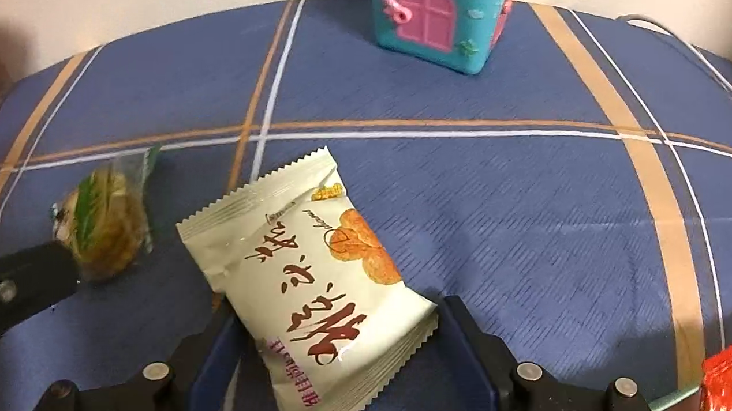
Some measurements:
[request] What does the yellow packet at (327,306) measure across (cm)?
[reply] Approx. 4.9 cm.
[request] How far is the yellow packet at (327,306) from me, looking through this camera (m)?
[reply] Approx. 0.100 m.
